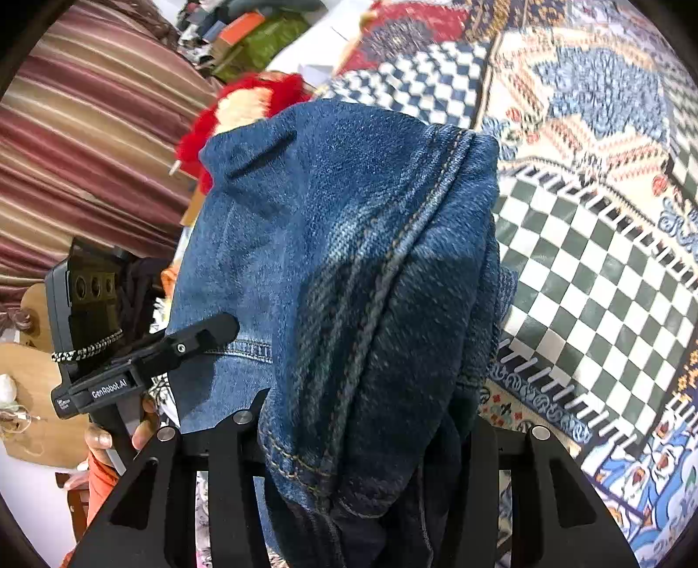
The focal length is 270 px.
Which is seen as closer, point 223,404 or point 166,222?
point 223,404

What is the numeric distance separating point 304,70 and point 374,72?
32.2 centimetres

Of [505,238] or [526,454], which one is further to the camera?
[505,238]

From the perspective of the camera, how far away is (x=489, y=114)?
0.576 ft

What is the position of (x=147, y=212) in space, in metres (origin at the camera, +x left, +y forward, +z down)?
(1.132, 1.164, -0.411)

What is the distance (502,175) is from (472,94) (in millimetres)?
108

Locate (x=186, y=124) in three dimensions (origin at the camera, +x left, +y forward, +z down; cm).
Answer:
(91.5, 112.1, -90.6)

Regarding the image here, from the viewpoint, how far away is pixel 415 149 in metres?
0.063

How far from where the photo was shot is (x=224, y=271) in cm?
15.3

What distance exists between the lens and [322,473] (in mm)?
50

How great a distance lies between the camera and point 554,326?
0.363 feet

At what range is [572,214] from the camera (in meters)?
0.113

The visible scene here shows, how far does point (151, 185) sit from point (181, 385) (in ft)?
4.805

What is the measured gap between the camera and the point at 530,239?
0.129 meters

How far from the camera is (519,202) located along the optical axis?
0.137 m

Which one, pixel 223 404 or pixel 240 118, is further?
pixel 240 118

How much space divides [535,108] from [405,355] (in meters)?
0.216
